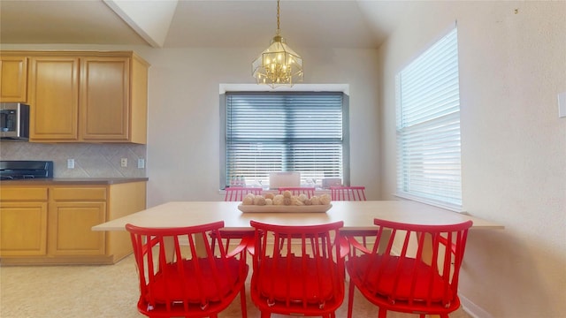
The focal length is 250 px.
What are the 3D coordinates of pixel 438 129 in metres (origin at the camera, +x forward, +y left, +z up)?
(2.07, -1.31, 0.25)

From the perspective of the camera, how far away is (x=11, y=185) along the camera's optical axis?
2.45 meters

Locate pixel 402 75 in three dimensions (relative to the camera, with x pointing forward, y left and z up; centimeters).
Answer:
(270, -131, 92)

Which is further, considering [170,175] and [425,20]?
[170,175]

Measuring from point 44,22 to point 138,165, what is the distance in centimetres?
186

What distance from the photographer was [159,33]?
298cm

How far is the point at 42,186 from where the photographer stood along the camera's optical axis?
248 cm

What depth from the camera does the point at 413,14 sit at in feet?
7.75

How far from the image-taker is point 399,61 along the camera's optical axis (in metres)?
2.73

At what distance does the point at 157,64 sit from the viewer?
10.5 ft

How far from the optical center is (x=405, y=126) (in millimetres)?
2654

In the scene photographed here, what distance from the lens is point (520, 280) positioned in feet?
4.38

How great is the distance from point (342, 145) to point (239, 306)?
2.46 meters

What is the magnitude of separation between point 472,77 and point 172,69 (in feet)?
10.4

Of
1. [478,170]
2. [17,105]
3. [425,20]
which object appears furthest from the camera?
[17,105]

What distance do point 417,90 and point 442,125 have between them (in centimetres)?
55

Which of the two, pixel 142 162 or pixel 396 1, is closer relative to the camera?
pixel 396 1

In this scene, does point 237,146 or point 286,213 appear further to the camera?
point 237,146

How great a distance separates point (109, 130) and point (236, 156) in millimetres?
1524

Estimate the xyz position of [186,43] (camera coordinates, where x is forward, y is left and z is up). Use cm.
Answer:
(316, 124, 148)

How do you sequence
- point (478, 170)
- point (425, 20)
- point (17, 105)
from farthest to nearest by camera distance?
point (17, 105)
point (425, 20)
point (478, 170)

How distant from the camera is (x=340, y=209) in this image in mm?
1724

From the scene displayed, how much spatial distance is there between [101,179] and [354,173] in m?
3.01
